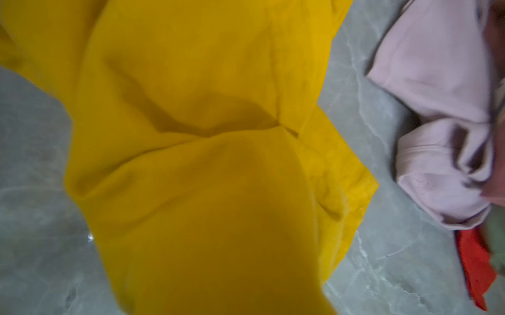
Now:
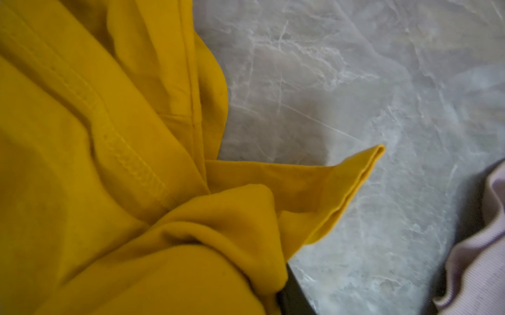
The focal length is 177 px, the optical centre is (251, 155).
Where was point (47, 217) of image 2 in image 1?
out of view
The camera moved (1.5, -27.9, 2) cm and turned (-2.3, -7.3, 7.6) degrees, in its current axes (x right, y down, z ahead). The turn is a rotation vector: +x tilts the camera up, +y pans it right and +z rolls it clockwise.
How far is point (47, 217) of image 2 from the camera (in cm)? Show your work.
Same point in image 1: out of view, so can't triangulate
Depth ≈ 7.0 cm
